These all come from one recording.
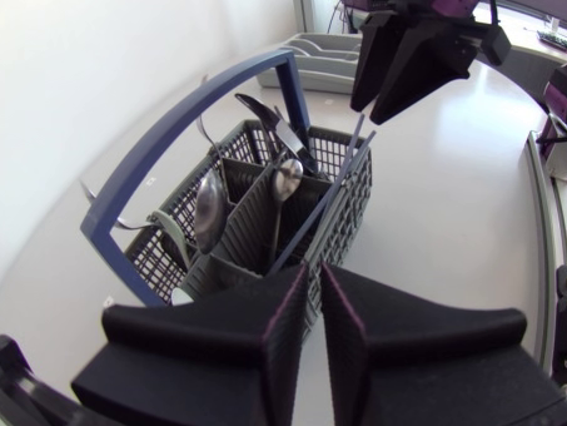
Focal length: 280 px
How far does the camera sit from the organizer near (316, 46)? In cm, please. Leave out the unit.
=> 68.2
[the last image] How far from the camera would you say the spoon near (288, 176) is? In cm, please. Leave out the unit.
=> 25.1
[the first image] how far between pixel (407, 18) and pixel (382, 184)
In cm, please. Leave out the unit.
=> 23.8
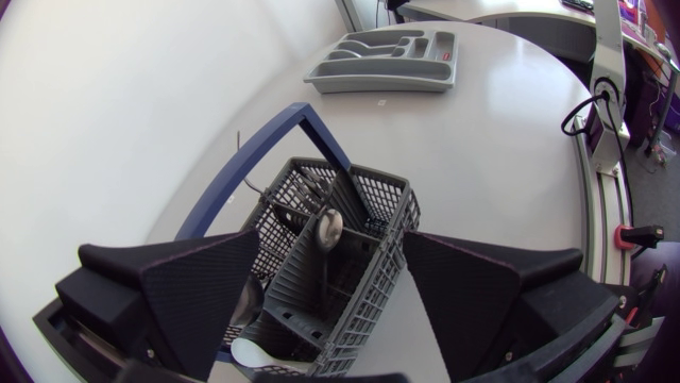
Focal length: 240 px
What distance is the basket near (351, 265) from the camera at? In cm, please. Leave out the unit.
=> 27.5
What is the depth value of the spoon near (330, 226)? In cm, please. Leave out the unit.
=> 21.6
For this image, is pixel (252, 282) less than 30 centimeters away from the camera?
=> yes
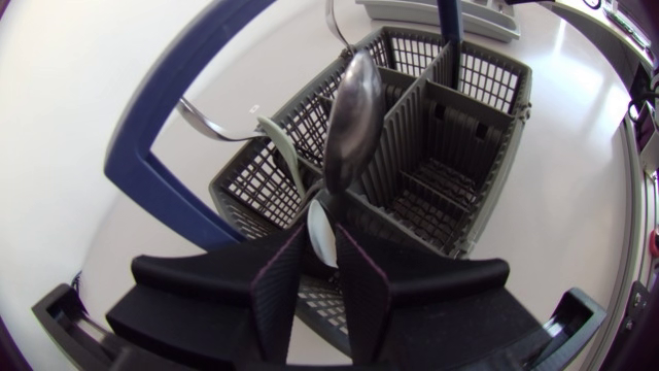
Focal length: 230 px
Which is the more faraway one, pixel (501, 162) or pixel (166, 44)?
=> pixel (166, 44)
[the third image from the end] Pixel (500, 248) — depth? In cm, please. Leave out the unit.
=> 26.9
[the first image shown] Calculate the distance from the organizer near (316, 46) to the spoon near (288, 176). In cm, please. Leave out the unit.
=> 60.8
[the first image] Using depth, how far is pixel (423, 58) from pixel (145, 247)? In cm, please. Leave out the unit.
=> 27.2
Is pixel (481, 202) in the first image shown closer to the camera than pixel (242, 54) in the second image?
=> yes
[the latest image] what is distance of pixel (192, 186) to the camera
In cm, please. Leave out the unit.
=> 34.8
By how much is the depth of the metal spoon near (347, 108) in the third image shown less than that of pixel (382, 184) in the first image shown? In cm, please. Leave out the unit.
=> 29.8
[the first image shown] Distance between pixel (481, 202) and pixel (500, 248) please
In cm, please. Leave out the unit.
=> 7.6
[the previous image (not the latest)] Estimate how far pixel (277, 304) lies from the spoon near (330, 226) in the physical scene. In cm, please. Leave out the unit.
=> 9.2
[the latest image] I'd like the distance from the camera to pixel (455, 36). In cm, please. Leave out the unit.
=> 14.6
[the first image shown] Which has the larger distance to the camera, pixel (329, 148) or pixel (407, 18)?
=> pixel (329, 148)
